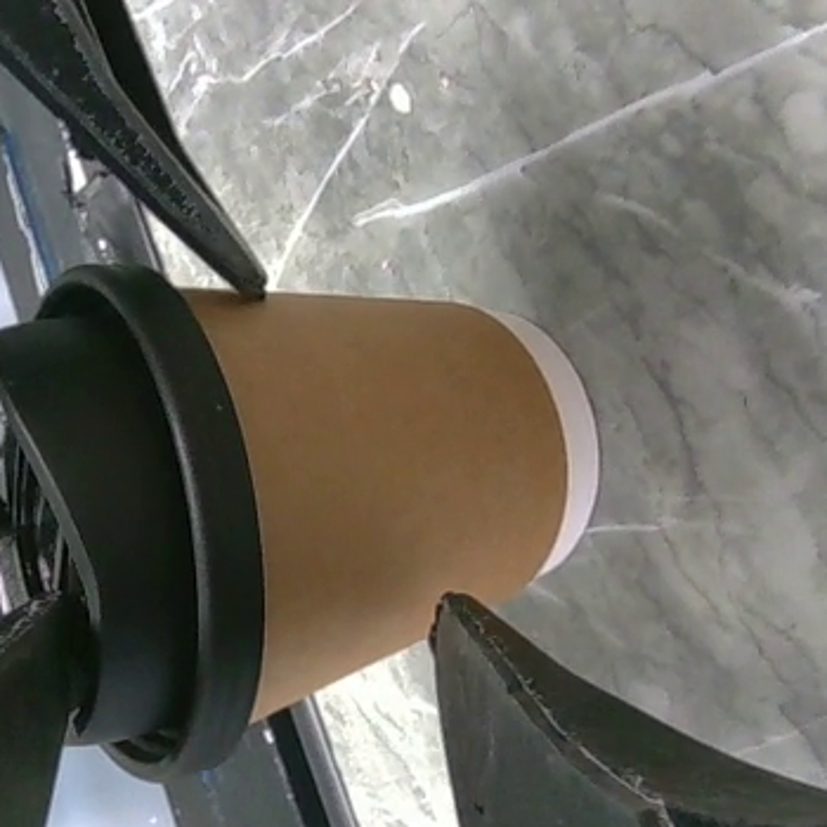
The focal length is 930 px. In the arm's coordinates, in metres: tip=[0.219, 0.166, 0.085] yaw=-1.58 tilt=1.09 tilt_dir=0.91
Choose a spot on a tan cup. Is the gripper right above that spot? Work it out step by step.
Tan cup: pixel (421, 433)
Spot straight below the gripper: (524, 543)
Error right in the image ≈ 0.006 m (measured in the arm's xy plane; from this camera angle, the point appears left of the landing spot)
Error up in the image ≈ 0.027 m
Image right, in the arm's axes = (cos(yaw), sin(yaw)) = (cos(-1.58), sin(-1.58)) = (-0.009, -1.000)
Image up, in the arm's axes = (-sin(yaw), cos(yaw)) = (1.000, -0.009)
Move = error right × image right + error up × image up = 0.006 × (-0.009, -1.000) + 0.027 × (1.000, -0.009) = (0.027, -0.006) m
New position = tip + move = (0.219, 0.166) + (0.027, -0.006) = (0.246, 0.160) m
Distance to move = √(0.027² + (-0.006)²) = 0.028 m
Lined up (within 0.02 m)? 0.028 ≥ 0.02, so no
